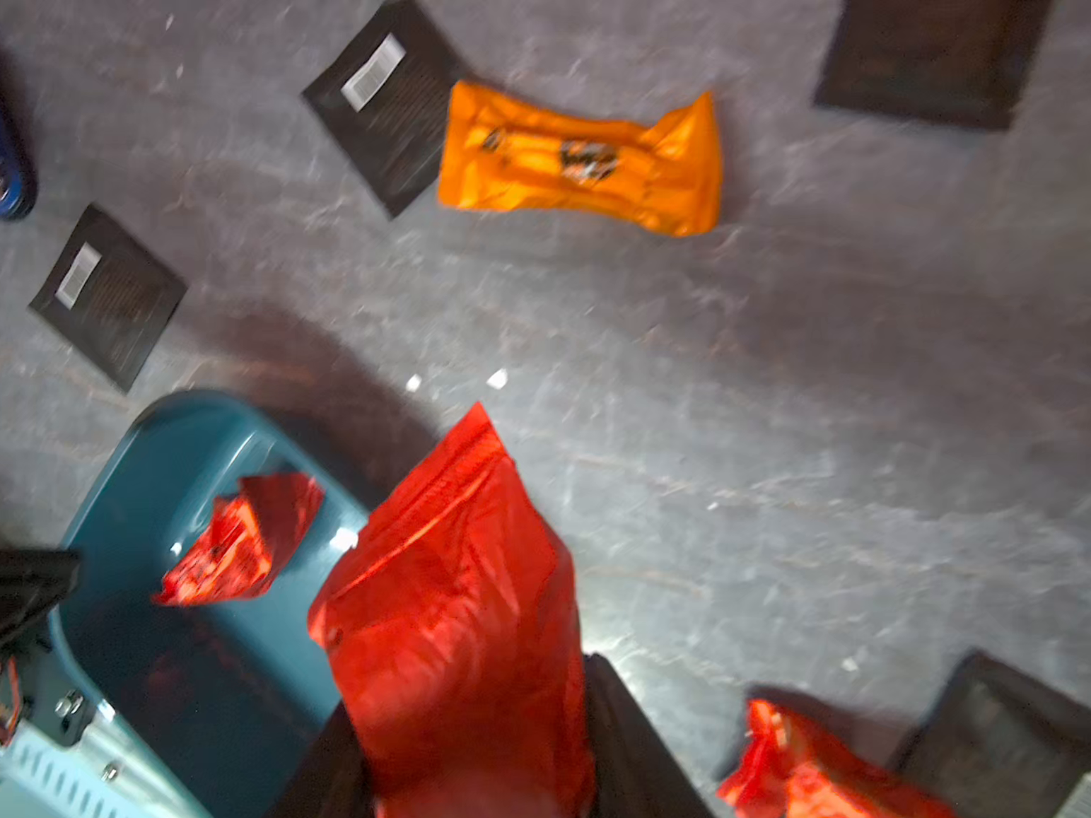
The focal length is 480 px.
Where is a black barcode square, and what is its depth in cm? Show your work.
Location: (382, 103)
Edges: (340, 150), (459, 54)
Size in the image = sqrt((459 - 340)^2 + (150 - 54)^2) = 153 px
Physical size: about 8.3 cm
Depth = focal length * physical size / size in the image = 480 * 8.3 / 153 = 26.0 cm
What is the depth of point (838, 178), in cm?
22.9
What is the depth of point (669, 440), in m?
0.248
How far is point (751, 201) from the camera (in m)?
0.237
